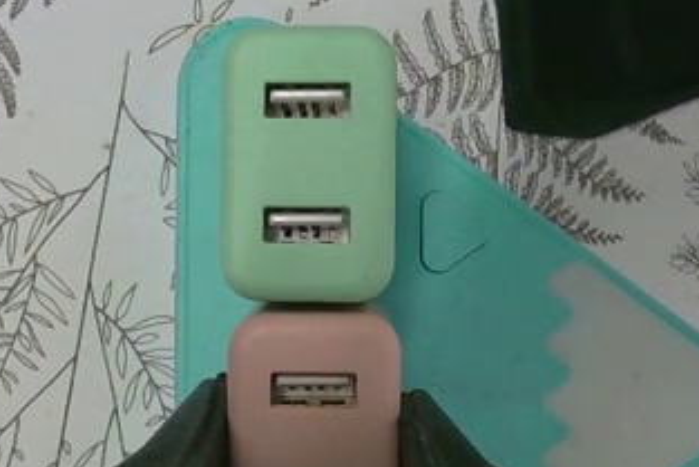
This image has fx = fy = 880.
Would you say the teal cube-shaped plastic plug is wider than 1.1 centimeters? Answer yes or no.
Yes.
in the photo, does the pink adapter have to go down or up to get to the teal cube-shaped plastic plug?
Up.
